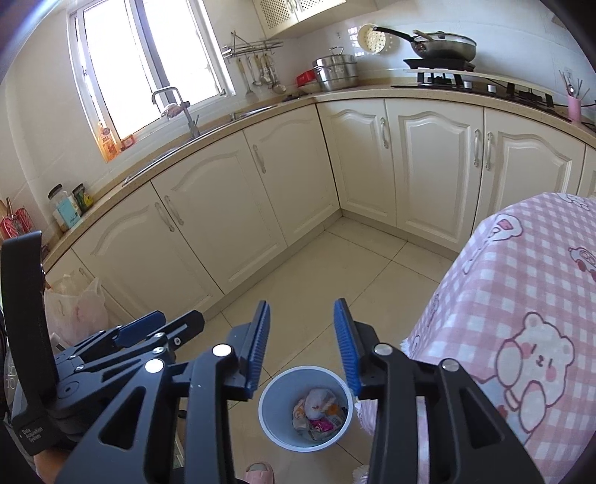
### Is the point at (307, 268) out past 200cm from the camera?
No

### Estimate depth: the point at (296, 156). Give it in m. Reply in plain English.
The range from the camera to the point at (296, 156) is 1.05m.

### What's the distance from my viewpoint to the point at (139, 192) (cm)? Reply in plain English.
The point at (139, 192) lies at roughly 66cm from the camera.

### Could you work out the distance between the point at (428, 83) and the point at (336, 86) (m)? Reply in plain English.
distance from the point at (428, 83) to the point at (336, 86) is roughly 0.63m

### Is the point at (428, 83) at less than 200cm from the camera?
Yes

